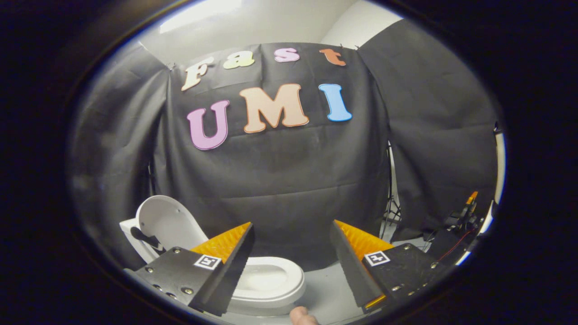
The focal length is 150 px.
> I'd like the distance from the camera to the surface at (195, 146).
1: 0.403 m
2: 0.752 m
2
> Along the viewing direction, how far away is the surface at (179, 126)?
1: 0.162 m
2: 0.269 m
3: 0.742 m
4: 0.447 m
3
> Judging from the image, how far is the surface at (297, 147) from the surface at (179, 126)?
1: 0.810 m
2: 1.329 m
1
